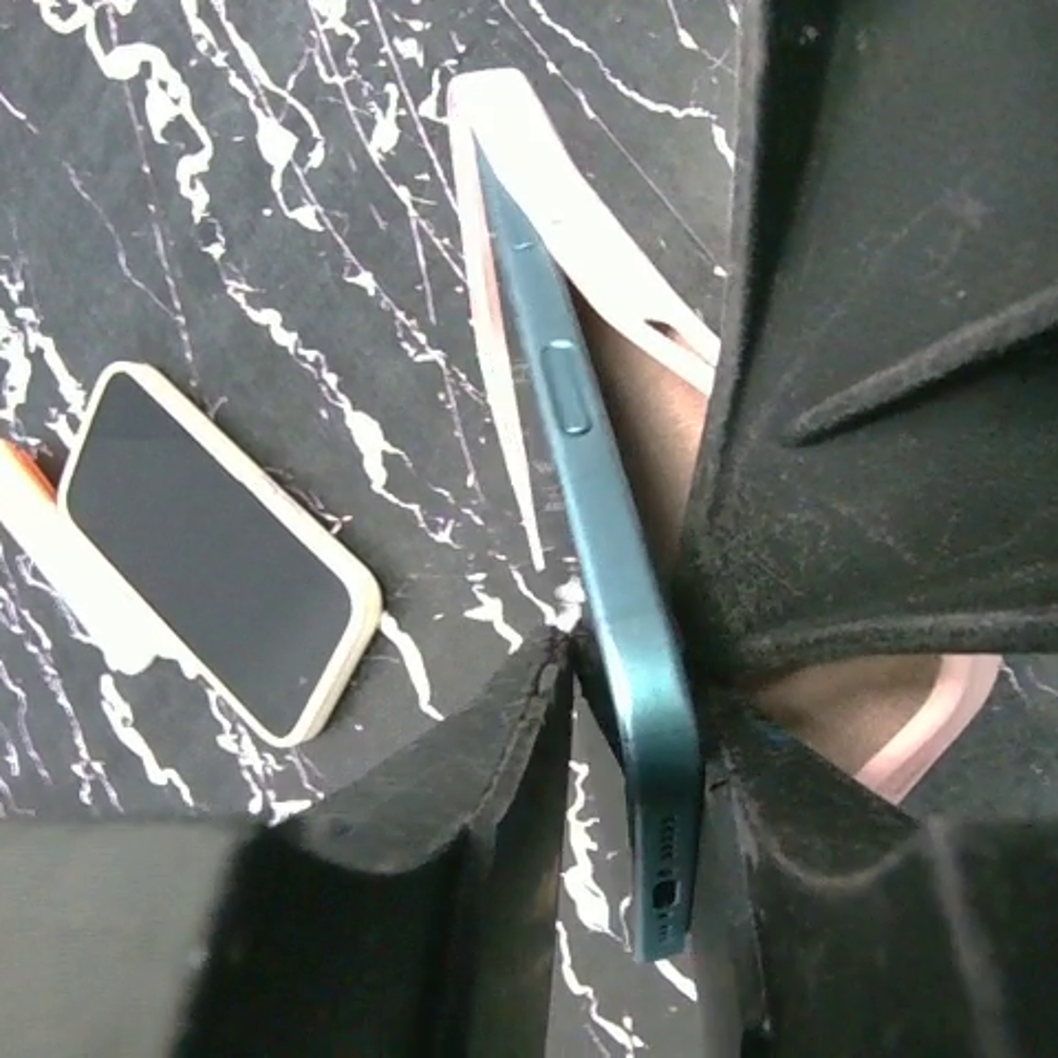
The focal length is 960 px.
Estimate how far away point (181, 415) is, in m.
0.340
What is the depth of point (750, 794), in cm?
8.4
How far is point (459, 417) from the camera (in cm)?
29.9
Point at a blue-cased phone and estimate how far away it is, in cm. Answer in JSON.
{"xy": [662, 761], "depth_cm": 10.7}
